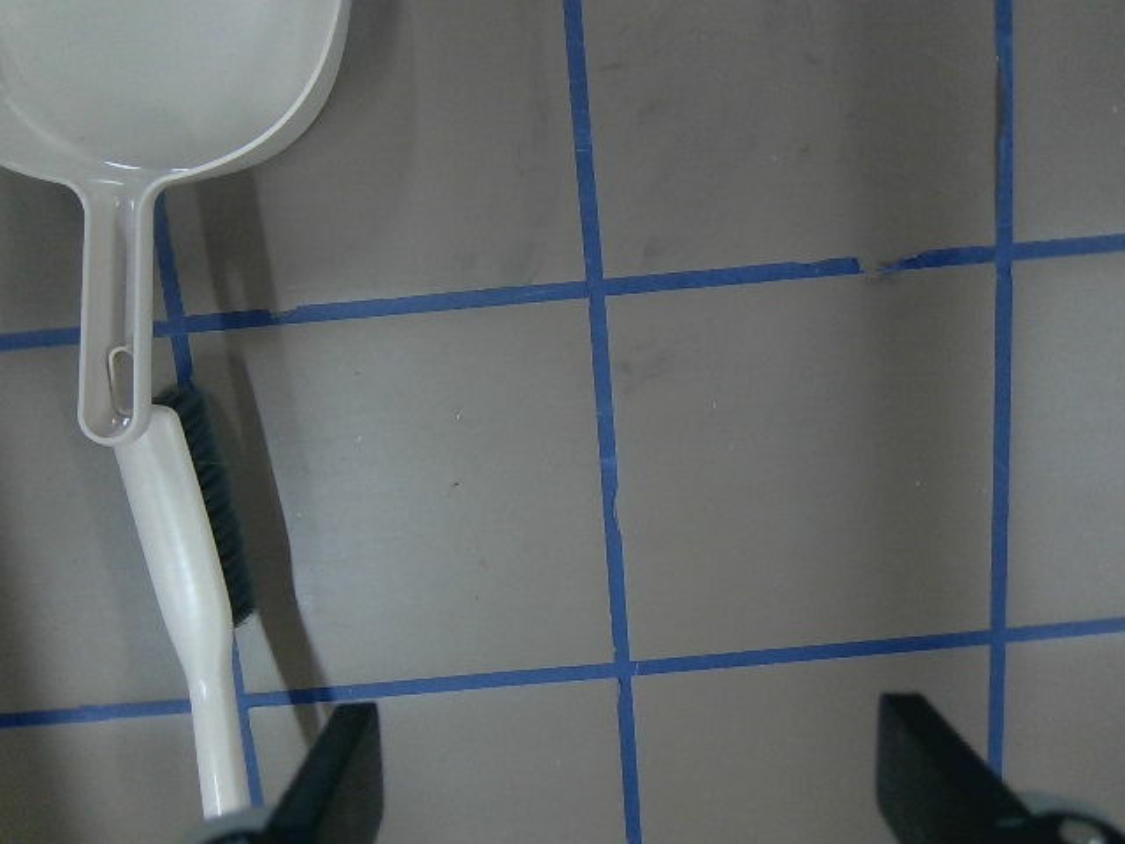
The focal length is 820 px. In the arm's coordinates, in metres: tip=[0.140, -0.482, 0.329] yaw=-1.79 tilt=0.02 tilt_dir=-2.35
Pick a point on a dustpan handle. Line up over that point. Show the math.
Dustpan handle: at (115, 356)
Going straight down, the gripper lands at: (581, 456)
Offset right in the image: about -0.232 m
Offset up in the image: about 0.068 m
Image right, in the arm's axes = (cos(yaw), sin(yaw)) = (cos(-1.79), sin(-1.79)) = (-0.217, -0.976)
Image up, in the arm's axes = (-sin(yaw), cos(yaw)) = (0.976, -0.217)
Move = offset right * image right + offset up * image up = -0.232 * (-0.217, -0.976) + 0.068 * (0.976, -0.217) = (0.117, 0.212) m
Goal = tip + move = (0.140, -0.482) + (0.117, 0.212) = (0.257, -0.270) m
Distance to move = sqrt(0.117^2 + 0.212^2) = 0.242 m
Lined up to begin with (within 0.02 m)? 0.242 >= 0.02, so no
